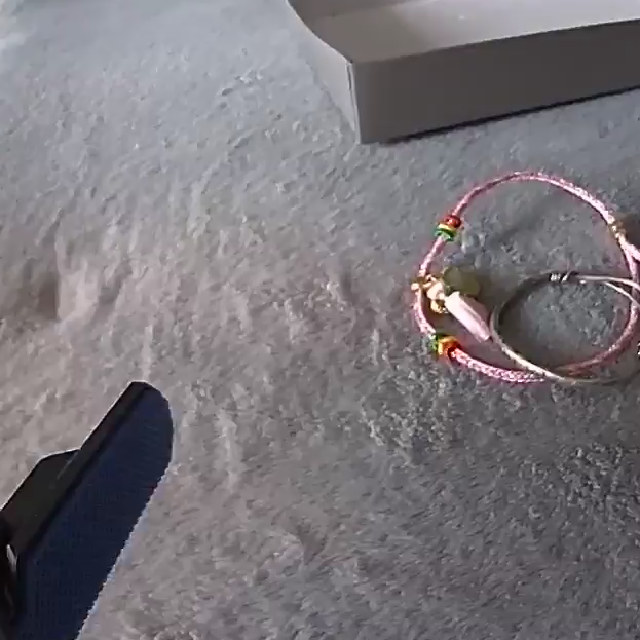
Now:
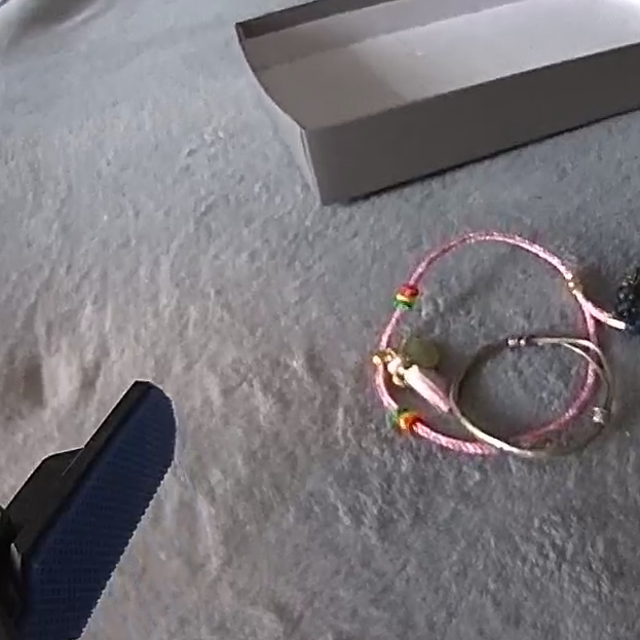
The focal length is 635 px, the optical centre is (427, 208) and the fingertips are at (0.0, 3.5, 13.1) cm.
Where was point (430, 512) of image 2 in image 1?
[468, 437]
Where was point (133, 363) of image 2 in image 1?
[156, 282]
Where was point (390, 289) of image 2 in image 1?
[431, 221]
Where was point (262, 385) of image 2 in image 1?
[294, 306]
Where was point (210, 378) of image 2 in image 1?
[238, 298]
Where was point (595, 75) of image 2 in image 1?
[639, 40]
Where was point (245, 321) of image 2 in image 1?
[278, 245]
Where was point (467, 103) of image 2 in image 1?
[515, 52]
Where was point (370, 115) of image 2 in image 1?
[418, 54]
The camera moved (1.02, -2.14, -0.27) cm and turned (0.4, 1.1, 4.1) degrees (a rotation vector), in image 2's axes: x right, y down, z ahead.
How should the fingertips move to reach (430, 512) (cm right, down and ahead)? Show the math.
Same point in image 1: (468, 437)
Lens distortion: too large to triangulate
Depth: about 14.5 cm
Right of the camera: about 0.1 cm
Down from the camera: about 7.5 cm
From the fingertips = (right, down, depth) - fingertips = (0.1, 7.5, 14.5) - (0.0, 3.5, 13.1) = (0.1, 4.0, 1.4) cm
Is that point where the fingertips would close? no
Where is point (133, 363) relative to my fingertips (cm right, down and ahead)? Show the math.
Same point in image 1: (156, 282)
Lens distortion: too large to triangulate
Depth: about 19.7 cm
Right of the camera: about -10.1 cm
Down from the camera: about 5.3 cm
From the fingertips = (right, down, depth) - fingertips = (-10.1, 5.3, 19.7) - (0.0, 3.5, 13.1) = (-10.1, 1.8, 6.6) cm
Is that point where the fingertips would close? no
